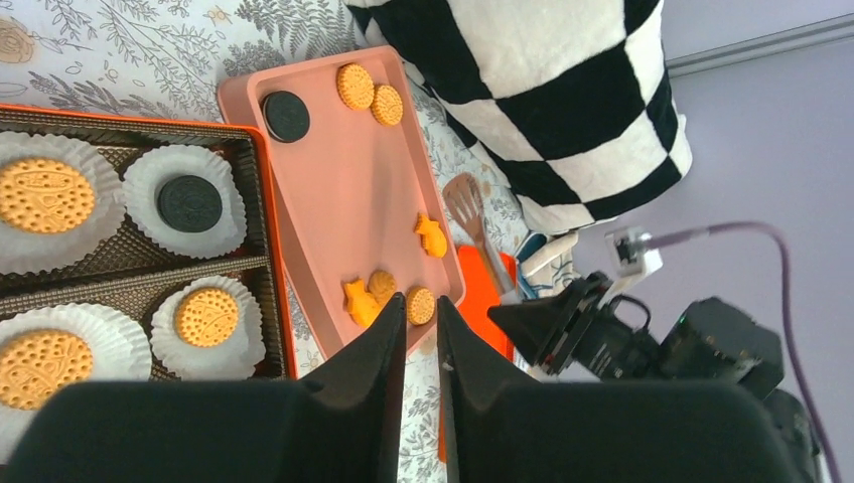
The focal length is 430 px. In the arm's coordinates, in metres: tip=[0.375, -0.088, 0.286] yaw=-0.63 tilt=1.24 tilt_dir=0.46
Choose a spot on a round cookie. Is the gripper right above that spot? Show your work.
Round cookie: at (48, 195)
Going straight down, the gripper lands at: (126, 298)
Offset right in the image ≈ -0.050 m
Offset up in the image ≈ 0.064 m
Image right, in the arm's axes = (cos(yaw), sin(yaw)) = (cos(-0.63), sin(-0.63)) = (0.808, -0.589)
Image up, in the arm's axes = (-sin(yaw), cos(yaw)) = (0.589, 0.808)
Move = offset right × image right + offset up × image up = -0.050 × (0.808, -0.589) + 0.064 × (0.589, 0.808) = (-0.003, 0.081) m
Goal = tip + move = (0.375, -0.088) + (-0.003, 0.081) = (0.372, -0.007) m
Length of the move = √((-0.003)² + 0.081²) = 0.081 m
Lined up (within 0.02 m)? 0.081 ≥ 0.02, so no
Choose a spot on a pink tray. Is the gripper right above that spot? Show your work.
Pink tray: at (353, 171)
Going straight down, the gripper lands at: (126, 298)
Offset right in the image ≈ 0.206 m
Offset up in the image ≈ 0.140 m
Image right, in the arm's axes = (cos(yaw), sin(yaw)) = (cos(-0.63), sin(-0.63)) = (0.808, -0.589)
Image up, in the arm's axes = (-sin(yaw), cos(yaw)) = (0.589, 0.808)
Move = offset right × image right + offset up × image up = 0.206 × (0.808, -0.589) + 0.140 × (0.589, 0.808) = (0.249, -0.008) m
Goal = tip + move = (0.375, -0.088) + (0.249, -0.008) = (0.624, -0.096) m
Length of the move = √(0.249² + (-0.008)²) = 0.249 m
Lined up (within 0.02 m)? 0.249 ≥ 0.02, so no
